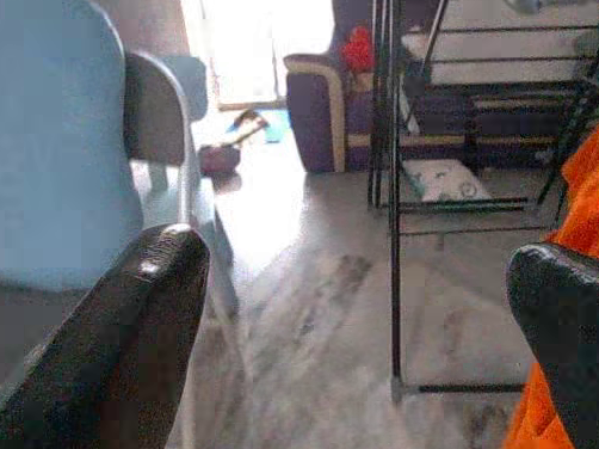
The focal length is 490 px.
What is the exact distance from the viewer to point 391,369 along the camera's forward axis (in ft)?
3.11

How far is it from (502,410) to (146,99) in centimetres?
85.1

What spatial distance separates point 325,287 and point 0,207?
78.1cm

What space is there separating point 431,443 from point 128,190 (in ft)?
2.25

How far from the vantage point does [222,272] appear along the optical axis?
120.4 centimetres

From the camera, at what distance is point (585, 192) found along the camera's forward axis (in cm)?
33.1

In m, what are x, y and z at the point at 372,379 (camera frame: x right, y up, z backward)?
(0.155, -0.327, -1.019)

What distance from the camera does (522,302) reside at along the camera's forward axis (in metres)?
0.10

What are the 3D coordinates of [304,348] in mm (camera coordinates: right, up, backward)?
(13, -283, -1116)

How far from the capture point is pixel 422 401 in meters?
0.96

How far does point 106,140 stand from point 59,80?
0.10m

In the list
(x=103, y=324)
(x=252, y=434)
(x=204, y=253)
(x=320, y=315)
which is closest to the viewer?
(x=103, y=324)

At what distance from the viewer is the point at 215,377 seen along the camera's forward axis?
3.520 feet

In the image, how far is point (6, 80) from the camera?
2.259 feet

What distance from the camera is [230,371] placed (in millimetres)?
1081

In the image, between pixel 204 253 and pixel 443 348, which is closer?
pixel 204 253

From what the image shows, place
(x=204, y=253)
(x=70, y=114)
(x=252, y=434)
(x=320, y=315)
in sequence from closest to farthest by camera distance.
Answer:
(x=204, y=253) < (x=70, y=114) < (x=252, y=434) < (x=320, y=315)

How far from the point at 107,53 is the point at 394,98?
0.49 meters

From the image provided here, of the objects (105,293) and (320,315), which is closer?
(105,293)

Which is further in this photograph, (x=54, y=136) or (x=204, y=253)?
(x=54, y=136)

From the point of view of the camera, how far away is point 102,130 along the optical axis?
698 mm

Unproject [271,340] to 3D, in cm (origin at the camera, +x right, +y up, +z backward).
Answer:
(-6.5, -27.3, -115.1)

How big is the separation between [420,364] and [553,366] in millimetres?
1015
